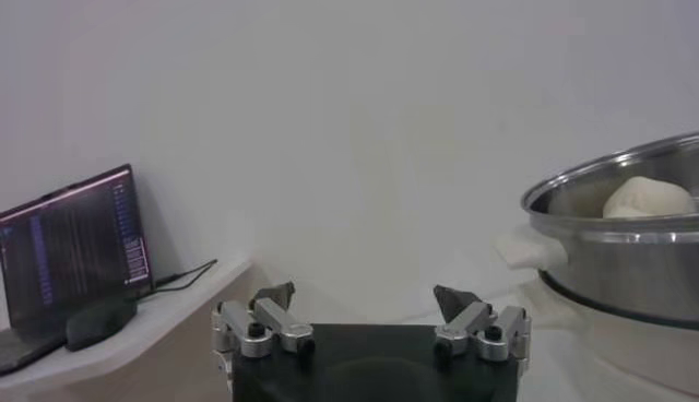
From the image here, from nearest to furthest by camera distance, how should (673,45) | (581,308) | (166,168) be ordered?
1. (581,308)
2. (673,45)
3. (166,168)

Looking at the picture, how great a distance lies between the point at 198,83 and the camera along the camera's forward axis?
68.6cm

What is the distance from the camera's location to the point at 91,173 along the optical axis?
745 mm

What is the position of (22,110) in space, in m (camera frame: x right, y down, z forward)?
(-0.696, -0.194, 0.754)

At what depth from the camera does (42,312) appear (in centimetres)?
72.2

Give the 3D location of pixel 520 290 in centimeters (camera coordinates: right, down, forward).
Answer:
(17.9, 9.2, 37.7)

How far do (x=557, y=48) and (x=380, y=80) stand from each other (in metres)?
0.290

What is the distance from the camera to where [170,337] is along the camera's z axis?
750 millimetres

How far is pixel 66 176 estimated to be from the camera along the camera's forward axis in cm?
75.6

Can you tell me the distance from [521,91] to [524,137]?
0.249 feet

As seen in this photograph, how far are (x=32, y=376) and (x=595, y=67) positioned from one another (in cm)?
87.6

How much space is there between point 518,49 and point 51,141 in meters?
0.931

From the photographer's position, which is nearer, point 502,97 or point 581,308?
point 581,308

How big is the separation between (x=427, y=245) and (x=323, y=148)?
10.18 inches

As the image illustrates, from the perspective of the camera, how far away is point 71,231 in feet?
2.359

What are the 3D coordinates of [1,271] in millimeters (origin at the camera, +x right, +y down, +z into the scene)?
(-732, 144, 747)

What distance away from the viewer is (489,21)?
590 mm

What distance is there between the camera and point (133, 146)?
0.723 meters

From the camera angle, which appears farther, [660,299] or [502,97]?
[502,97]

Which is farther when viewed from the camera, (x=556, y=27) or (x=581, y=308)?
(x=556, y=27)

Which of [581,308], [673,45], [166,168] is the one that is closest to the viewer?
[581,308]

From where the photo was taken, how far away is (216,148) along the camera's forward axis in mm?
694

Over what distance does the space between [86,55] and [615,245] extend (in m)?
0.917
